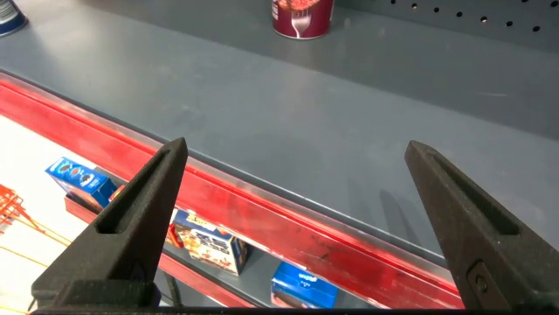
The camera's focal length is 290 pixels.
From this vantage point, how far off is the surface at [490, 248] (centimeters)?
About 7.4 cm
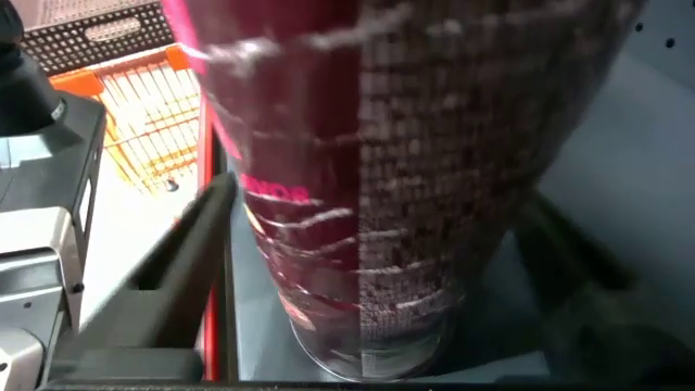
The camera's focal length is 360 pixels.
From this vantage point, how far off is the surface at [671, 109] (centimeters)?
About 22.1 cm
